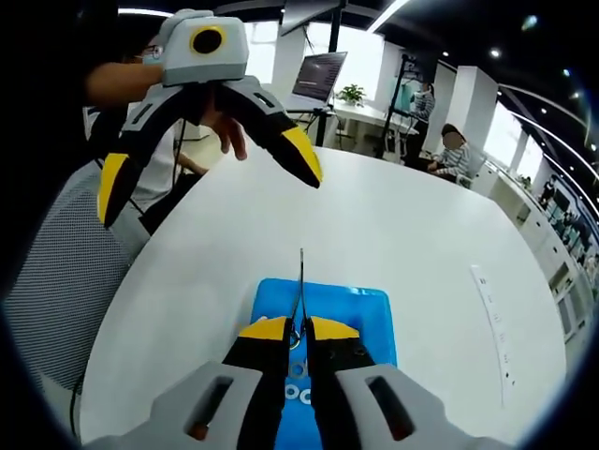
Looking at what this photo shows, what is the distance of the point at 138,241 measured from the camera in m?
0.234

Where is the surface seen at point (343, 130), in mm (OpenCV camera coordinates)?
(772, -1770, 3203)

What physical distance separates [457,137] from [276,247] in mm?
2055

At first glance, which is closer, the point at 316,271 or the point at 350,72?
the point at 316,271

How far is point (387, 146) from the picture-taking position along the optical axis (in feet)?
6.584

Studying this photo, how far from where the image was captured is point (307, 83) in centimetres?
68.5

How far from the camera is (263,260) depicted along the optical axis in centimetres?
25.2

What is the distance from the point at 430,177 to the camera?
0.591 m

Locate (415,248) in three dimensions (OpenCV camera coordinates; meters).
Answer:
(0.198, 0.034, 0.302)

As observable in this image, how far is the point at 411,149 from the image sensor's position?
1.862 m

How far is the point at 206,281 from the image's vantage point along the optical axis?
0.705 feet

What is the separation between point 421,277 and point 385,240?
0.089 metres

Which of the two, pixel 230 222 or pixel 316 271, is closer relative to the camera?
pixel 316 271

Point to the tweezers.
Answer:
(300, 281)

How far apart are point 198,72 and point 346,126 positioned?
3.456 m

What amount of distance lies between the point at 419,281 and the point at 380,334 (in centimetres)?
14.3

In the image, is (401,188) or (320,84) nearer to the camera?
(401,188)

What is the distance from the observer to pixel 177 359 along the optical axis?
13.7 cm
